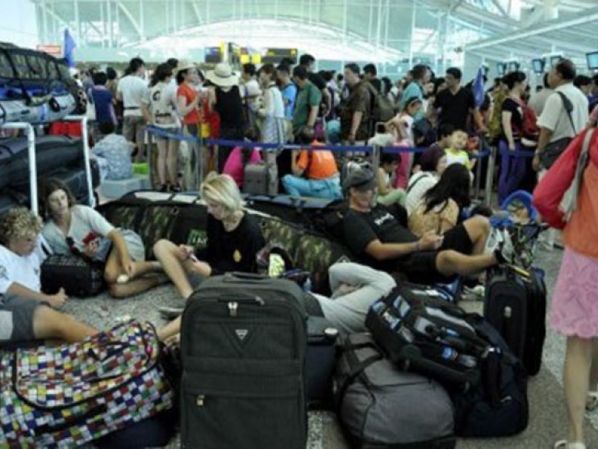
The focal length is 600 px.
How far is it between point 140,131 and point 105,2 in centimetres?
1650

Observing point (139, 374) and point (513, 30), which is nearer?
point (139, 374)

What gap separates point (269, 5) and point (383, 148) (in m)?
20.3

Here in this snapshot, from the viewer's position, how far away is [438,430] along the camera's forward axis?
7.35 ft

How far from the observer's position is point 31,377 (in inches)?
90.6

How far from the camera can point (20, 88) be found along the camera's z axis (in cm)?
396

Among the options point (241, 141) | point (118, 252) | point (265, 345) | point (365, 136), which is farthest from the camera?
point (365, 136)

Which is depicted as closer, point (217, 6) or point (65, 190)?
point (65, 190)

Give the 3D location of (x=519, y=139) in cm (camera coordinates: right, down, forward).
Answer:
(263, -102, 714)

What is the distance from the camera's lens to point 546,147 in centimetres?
506

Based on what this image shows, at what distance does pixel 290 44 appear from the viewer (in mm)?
24186

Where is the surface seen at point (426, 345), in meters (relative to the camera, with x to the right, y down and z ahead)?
(0.50, 0.48, 2.35)

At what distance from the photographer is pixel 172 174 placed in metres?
7.39

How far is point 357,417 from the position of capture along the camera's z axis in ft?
7.42

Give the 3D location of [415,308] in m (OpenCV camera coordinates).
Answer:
(0.48, 0.35, 2.48)

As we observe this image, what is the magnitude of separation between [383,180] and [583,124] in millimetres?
1732

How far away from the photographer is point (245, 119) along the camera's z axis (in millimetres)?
7289

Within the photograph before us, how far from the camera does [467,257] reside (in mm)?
3500

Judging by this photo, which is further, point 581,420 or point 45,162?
point 45,162

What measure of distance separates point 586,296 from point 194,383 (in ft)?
4.82

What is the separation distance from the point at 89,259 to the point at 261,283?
212 centimetres

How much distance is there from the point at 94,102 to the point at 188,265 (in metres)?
6.99

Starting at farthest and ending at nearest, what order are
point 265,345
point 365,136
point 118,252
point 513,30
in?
1. point 513,30
2. point 365,136
3. point 118,252
4. point 265,345
